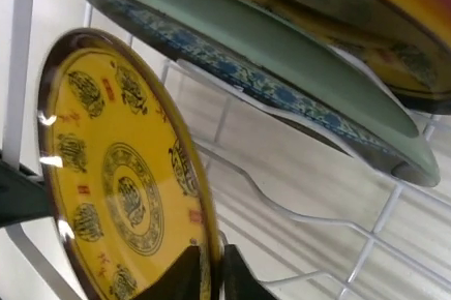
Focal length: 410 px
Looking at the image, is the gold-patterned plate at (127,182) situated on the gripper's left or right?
left

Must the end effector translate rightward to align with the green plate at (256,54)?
Yes.

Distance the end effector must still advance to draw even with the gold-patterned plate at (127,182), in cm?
4.0

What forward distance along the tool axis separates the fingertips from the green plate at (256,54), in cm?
0.6

